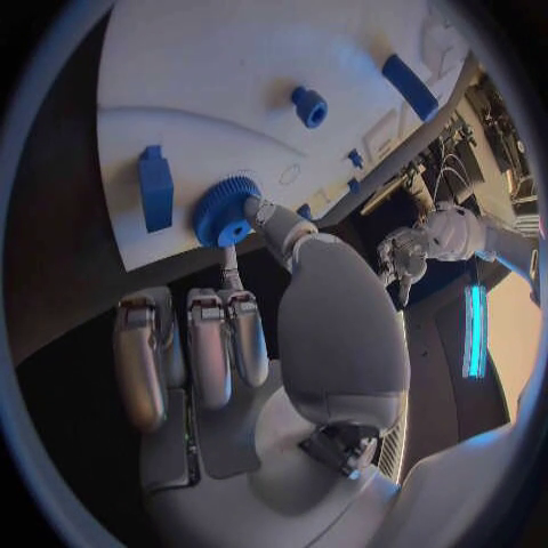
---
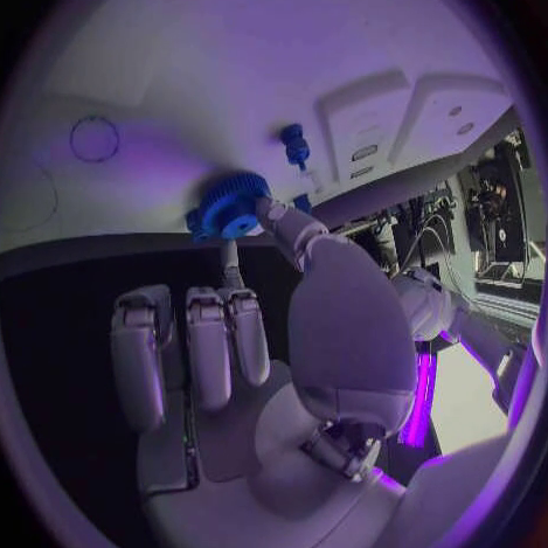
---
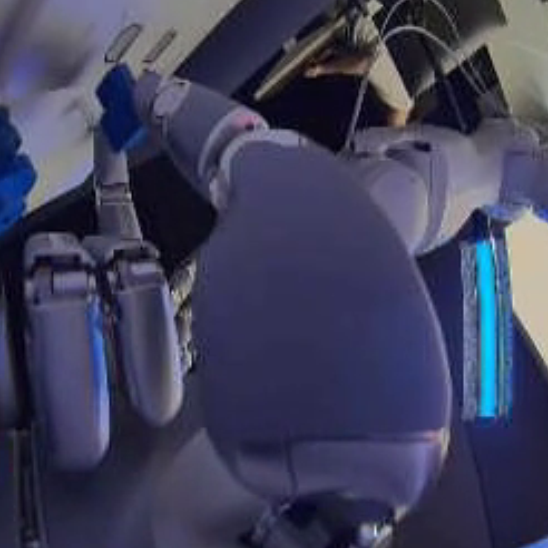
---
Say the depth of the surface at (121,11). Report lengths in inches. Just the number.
4

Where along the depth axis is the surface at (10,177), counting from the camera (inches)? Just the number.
4

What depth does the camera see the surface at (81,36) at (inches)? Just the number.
3

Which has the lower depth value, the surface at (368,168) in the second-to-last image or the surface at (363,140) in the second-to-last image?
surface at (363,140) in the second-to-last image

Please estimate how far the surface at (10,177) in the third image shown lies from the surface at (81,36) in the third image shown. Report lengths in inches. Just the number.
3

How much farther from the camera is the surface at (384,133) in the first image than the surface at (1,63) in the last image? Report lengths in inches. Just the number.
3

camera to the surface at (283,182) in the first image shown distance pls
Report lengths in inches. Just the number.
6

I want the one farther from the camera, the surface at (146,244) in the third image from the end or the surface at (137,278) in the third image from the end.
surface at (137,278) in the third image from the end

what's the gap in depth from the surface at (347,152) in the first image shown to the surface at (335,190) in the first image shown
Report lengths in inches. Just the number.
4

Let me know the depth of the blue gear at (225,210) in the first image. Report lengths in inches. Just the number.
4

